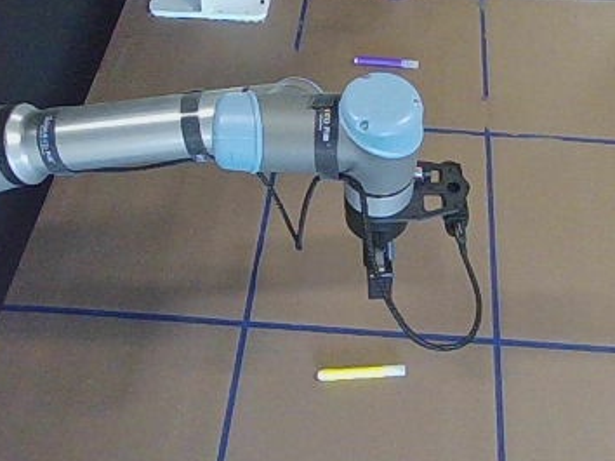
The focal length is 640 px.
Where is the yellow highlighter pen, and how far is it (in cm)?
(343, 371), 97.2 cm
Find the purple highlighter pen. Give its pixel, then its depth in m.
(403, 63), 1.335 m
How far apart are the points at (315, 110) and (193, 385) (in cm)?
59.4
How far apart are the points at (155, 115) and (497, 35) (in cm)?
88.0
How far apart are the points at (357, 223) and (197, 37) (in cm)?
83.3
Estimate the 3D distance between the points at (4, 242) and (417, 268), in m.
0.778
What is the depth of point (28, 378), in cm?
97.8
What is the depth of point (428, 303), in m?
1.043
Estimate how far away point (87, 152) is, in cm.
71.9
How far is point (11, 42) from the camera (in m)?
1.162
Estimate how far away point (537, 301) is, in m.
1.045
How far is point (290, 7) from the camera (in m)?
1.439
